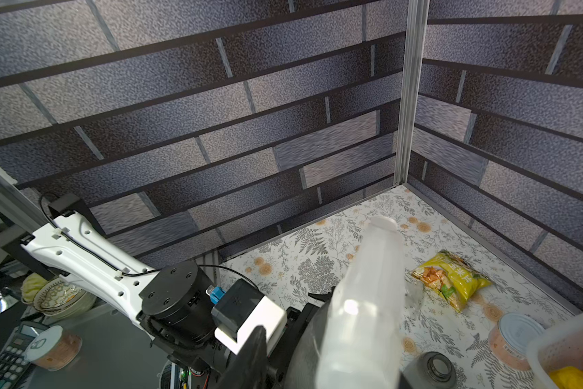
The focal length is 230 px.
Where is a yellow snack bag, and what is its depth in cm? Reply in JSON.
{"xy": [446, 275], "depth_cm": 53.7}
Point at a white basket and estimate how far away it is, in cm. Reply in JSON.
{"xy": [562, 346], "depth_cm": 37.7}
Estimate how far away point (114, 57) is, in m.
0.436
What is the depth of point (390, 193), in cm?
84.2
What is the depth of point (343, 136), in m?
0.724
